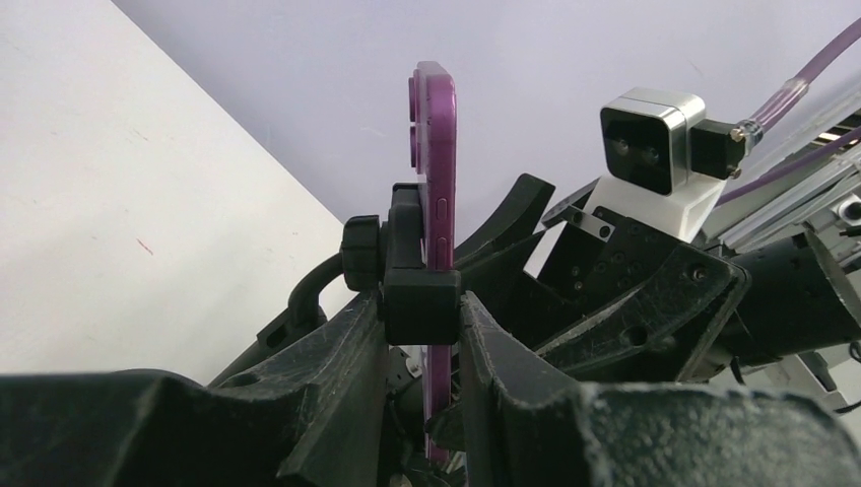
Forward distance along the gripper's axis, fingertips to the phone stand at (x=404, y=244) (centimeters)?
1

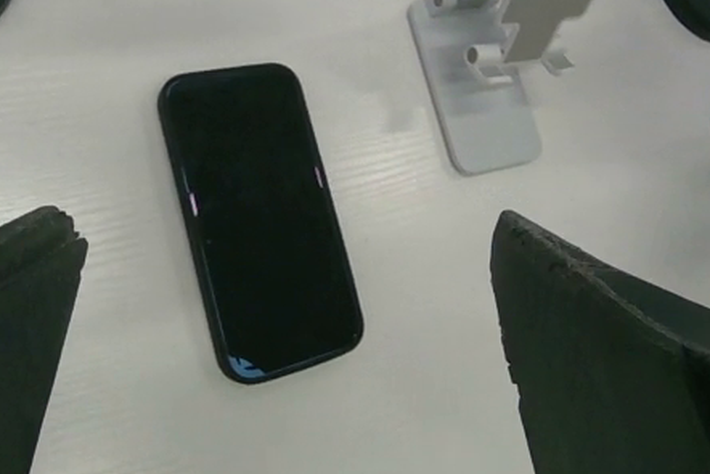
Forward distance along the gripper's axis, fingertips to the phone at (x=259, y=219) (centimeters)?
10

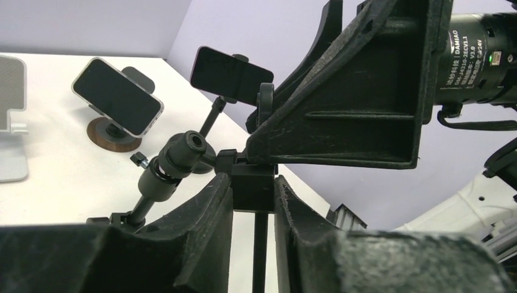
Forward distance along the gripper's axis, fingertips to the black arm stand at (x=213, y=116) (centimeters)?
30

